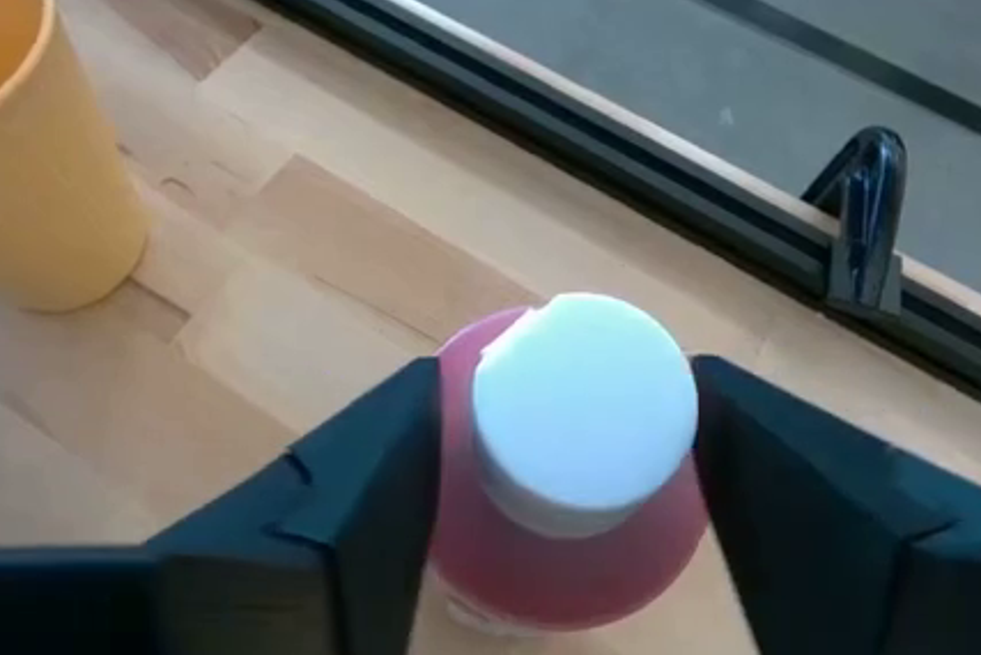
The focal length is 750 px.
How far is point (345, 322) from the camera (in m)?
0.262
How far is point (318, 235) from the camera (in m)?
0.277
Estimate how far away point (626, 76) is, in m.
1.444
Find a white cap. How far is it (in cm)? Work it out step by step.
Location: (584, 378)
Endpoints: (505, 329), (648, 494)
Size in pixels = sqrt((648 - 505)^2 + (494 - 329)^2) = 218 px
Physical size: about 2.5 cm
Depth = focal length * physical size / size in pixels = 750 * 2.5 / 218 = 8.6 cm
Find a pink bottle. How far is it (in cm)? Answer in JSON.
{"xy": [573, 518], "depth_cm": 8.6}
